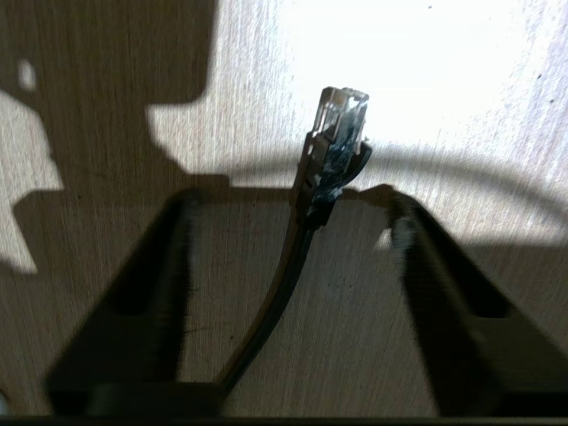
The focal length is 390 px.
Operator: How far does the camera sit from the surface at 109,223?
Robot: 134 millimetres, roughly.
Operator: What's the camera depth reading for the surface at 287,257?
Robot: Somewhere near 144 millimetres.
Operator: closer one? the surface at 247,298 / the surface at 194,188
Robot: The surface at 194,188 is closer.
